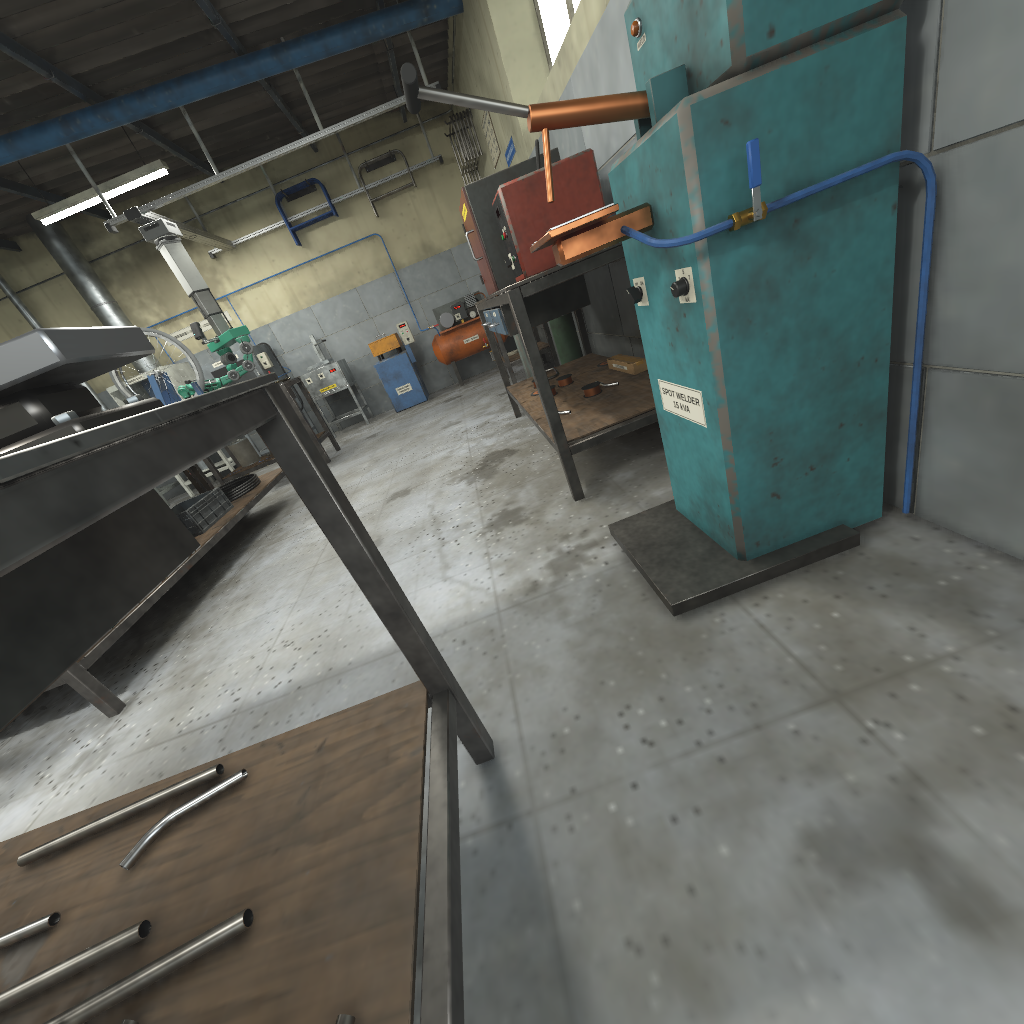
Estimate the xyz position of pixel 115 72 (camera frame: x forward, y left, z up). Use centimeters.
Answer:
(300.7, 282.4, 313.1)

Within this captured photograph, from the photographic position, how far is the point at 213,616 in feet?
6.790

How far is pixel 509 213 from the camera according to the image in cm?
176.0

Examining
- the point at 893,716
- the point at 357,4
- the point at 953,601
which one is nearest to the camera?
the point at 893,716

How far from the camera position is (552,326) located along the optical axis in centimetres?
315.9

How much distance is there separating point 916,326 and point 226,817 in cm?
161.5

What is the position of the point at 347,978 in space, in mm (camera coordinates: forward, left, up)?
(474, 185, -524)

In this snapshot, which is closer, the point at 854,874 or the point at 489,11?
the point at 854,874

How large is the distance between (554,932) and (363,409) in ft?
18.859

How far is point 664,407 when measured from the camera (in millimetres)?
1188

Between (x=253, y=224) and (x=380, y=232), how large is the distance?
1.465 meters

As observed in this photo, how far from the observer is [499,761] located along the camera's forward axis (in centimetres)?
90.5

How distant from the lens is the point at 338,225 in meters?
5.153

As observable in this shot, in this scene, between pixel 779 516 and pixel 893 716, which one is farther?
pixel 779 516

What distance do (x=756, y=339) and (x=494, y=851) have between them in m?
1.103

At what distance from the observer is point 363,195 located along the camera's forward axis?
5.067 meters

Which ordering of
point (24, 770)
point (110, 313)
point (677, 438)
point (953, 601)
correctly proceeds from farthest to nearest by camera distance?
point (110, 313) > point (24, 770) > point (677, 438) > point (953, 601)

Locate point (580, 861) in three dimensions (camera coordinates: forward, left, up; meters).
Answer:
(0.704, -0.114, -0.583)

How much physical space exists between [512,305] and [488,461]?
1260 millimetres

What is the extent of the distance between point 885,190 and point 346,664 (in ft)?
5.736

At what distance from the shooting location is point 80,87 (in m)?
2.948

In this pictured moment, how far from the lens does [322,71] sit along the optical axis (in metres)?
3.761

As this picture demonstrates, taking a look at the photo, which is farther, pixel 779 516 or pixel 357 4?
pixel 357 4
